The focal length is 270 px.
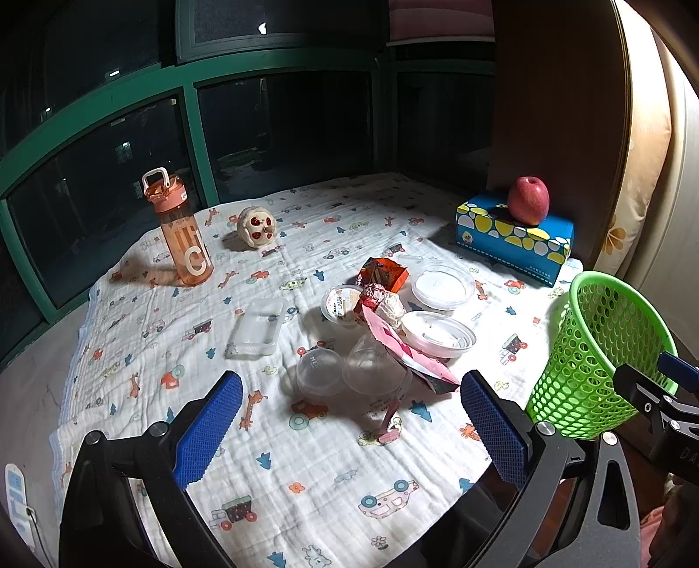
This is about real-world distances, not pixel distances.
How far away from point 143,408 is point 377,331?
0.329 metres

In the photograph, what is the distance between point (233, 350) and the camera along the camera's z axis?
0.344 metres

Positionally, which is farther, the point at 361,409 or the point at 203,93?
the point at 203,93

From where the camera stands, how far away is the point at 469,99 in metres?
0.553

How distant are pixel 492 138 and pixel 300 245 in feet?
1.640

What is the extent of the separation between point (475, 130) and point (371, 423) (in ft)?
2.533

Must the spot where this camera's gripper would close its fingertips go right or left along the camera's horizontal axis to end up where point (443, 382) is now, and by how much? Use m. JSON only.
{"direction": "right", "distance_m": 0.090}

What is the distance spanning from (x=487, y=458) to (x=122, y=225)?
88.5cm

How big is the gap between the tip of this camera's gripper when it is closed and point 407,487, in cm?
16.3

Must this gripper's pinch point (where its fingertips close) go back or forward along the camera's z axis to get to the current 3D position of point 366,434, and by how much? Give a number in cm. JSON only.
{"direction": "forward", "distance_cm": 11.6}

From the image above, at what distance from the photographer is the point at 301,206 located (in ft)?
2.353

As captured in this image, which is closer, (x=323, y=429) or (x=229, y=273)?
(x=323, y=429)

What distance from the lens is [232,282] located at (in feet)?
1.532

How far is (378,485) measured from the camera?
20.3 centimetres

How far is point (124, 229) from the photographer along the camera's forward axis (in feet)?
1.721

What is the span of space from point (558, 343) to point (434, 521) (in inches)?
12.59

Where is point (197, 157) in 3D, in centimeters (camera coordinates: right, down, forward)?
(-37.8, -34.9, 52.9)

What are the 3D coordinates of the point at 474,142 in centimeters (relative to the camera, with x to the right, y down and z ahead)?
(36.3, -44.8, 62.1)

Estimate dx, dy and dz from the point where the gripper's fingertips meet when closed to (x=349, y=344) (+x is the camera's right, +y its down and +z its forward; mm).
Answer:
(1, 26, 211)

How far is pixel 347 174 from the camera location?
0.856 m

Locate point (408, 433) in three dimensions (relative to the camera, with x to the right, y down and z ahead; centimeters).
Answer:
(6.0, 13.6, 24.0)

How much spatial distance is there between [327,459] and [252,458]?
0.255 feet

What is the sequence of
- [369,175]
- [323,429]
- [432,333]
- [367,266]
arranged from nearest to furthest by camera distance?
[323,429]
[432,333]
[367,266]
[369,175]

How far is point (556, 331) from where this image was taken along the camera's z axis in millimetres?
303

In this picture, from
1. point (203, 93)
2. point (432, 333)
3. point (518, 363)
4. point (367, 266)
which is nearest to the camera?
point (518, 363)

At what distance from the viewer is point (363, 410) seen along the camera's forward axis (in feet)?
0.883

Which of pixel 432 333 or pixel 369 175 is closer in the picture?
pixel 432 333
